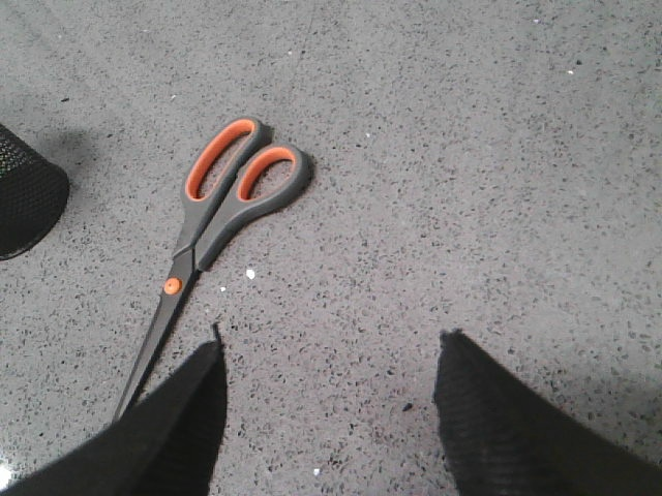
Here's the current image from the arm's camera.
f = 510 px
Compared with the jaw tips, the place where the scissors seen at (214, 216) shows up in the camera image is higher.
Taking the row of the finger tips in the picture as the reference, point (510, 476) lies below it.
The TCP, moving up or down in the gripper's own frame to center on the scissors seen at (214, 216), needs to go 0.9 inches down.
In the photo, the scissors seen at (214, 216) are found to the left of the gripper.
